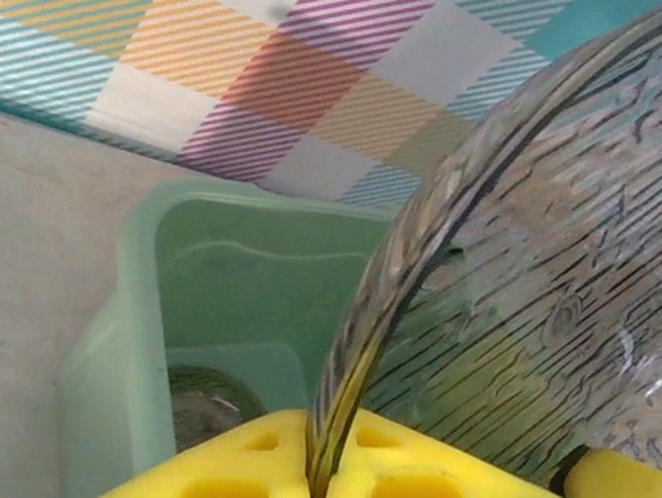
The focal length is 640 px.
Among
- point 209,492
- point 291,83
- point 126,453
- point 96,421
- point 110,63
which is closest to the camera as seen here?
point 209,492

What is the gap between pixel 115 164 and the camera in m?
0.52

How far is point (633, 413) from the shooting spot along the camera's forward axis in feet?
0.66

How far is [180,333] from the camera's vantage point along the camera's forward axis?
17.84 inches

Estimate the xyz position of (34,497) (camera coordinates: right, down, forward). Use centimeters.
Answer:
(-17.8, 14.9, 38.3)

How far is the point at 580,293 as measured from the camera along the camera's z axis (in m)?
0.16

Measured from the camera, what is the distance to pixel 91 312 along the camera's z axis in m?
0.45

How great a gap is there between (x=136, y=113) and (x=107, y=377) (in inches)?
10.52

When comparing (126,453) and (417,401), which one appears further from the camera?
(126,453)

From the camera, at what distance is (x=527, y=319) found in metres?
0.15

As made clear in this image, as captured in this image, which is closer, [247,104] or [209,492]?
[209,492]

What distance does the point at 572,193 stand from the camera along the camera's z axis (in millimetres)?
136

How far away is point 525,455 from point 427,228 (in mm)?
127

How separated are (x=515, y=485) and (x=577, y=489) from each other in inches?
4.00

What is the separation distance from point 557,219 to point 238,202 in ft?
0.69

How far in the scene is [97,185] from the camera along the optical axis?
0.50 m

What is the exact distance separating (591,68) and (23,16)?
17.70 inches

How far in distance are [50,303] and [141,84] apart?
18.3 centimetres

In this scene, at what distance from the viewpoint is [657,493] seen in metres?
0.15

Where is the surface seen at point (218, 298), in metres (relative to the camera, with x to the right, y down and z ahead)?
(-0.074, 0.032, 0.421)

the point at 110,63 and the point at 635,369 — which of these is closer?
the point at 635,369

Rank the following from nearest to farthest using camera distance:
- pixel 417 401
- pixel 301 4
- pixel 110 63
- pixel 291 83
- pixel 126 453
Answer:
pixel 417 401, pixel 126 453, pixel 301 4, pixel 110 63, pixel 291 83

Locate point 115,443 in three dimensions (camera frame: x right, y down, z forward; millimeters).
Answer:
(-103, 93, 306)
